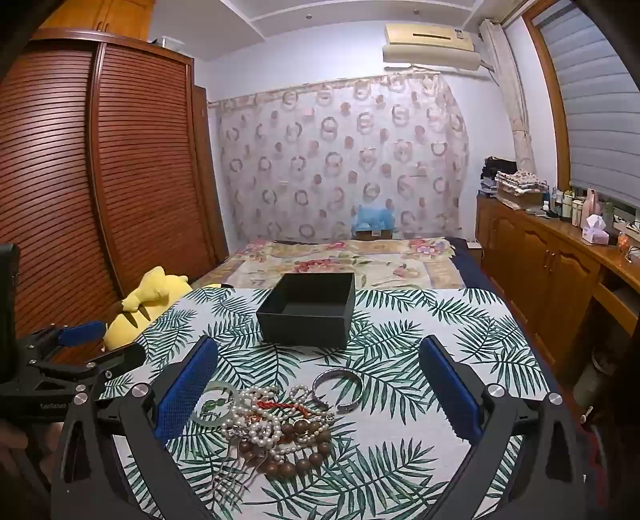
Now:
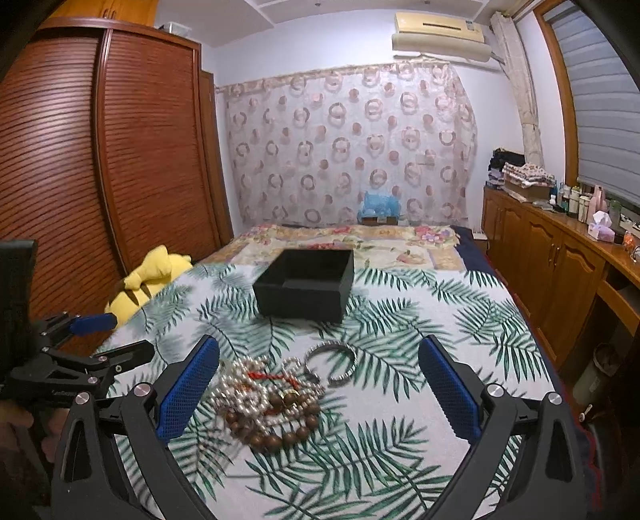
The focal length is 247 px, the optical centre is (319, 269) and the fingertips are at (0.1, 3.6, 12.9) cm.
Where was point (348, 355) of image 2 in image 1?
[354, 381]
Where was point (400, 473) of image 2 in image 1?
[411, 490]
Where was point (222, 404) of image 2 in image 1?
[234, 434]
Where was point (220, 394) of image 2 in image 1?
[231, 425]
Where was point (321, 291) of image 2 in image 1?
[325, 317]
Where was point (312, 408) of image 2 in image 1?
[323, 435]
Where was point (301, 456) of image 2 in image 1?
[315, 481]
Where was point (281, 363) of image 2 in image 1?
[289, 391]
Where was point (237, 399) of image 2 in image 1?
[250, 429]
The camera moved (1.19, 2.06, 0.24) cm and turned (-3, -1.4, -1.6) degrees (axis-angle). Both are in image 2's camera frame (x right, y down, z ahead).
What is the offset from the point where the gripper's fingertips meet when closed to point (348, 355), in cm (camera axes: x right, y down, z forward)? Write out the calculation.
Same point in image 1: (354, 381)
Lens distortion: too large to triangulate
Estimated depth ~ 28.4 cm
Right of the camera ~ 3.6 cm
Down from the camera ~ 10.3 cm
From the fingertips = (right, down, depth) - fingertips = (3.6, 10.3, 28.4) - (0.1, 3.6, 12.9) = (3.5, 6.7, 15.5) cm
Between the fingers? no
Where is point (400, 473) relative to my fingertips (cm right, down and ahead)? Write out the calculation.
Same point in image 1: (411, 490)
Lens distortion: too large to triangulate
Estimated depth ~ 14.7 cm
Right of the camera ~ 6.9 cm
Down from the camera ~ 17.2 cm
From the fingertips = (right, down, depth) - fingertips = (6.9, 17.2, 14.7) - (0.1, 3.6, 12.9) = (6.8, 13.6, 1.8) cm
Between the fingers? no
